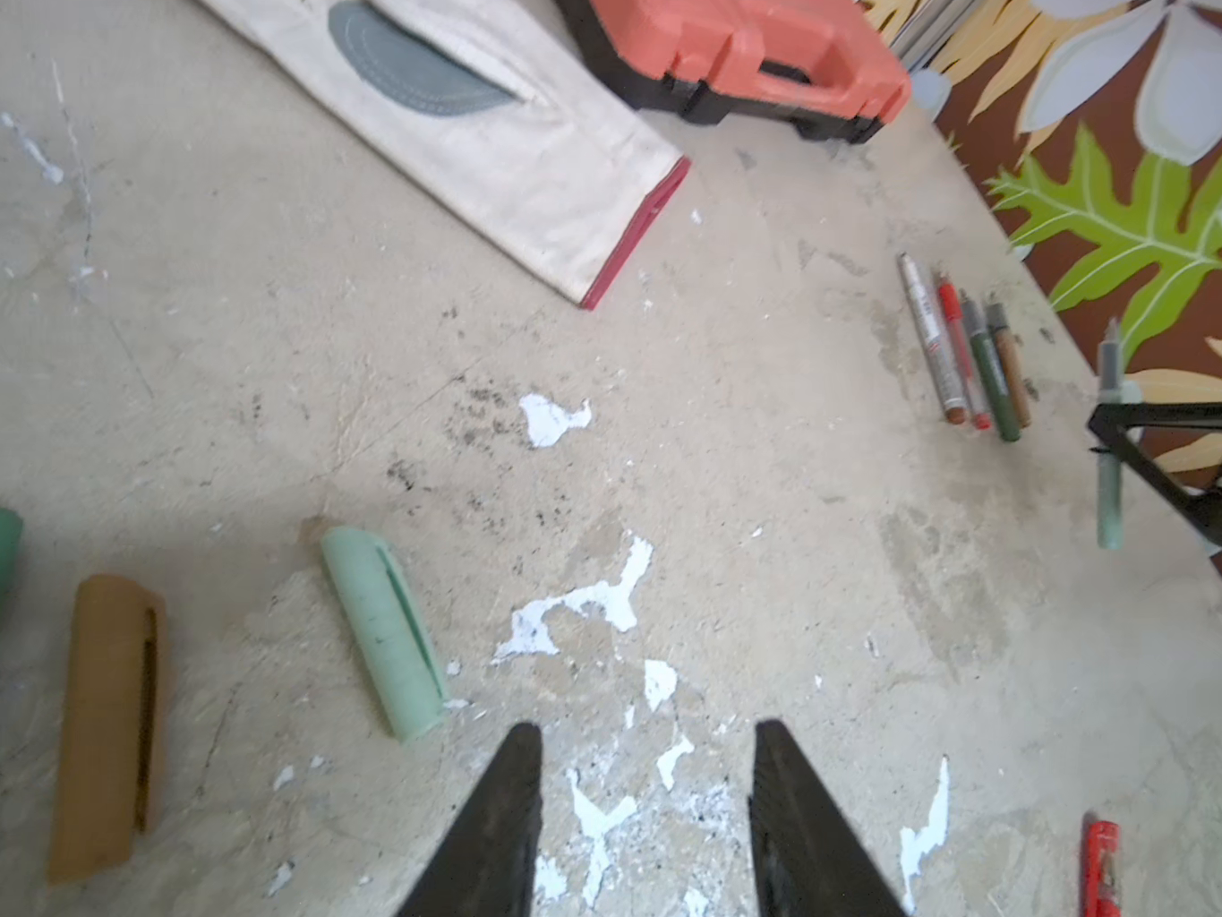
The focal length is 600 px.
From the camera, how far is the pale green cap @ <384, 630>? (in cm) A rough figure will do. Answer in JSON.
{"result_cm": 16}
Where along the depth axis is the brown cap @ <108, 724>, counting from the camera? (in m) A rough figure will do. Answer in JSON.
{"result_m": 0.13}
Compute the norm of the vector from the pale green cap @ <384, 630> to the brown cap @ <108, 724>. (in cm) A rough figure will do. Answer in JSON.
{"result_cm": 6}
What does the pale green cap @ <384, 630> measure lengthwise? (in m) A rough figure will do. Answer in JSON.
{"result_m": 0.06}
